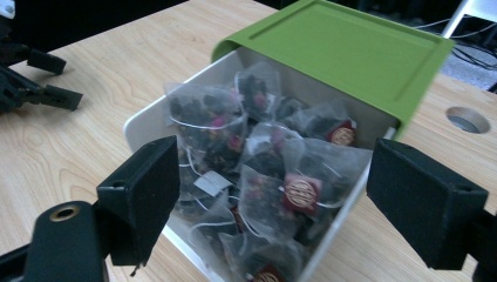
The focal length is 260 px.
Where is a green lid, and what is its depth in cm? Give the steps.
Location: (368, 55)
Opposite edges: (255, 23), (428, 84)
Apparent size = √((428 − 255)² + (84 − 23)²) = 183 px
Actual size ≈ 13.5 cm
Depth = focal length × actual size / apparent size = 260 × 13.5 / 183 = 19.2 cm
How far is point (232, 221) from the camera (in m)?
0.17
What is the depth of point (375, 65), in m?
0.18
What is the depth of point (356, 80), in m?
0.17
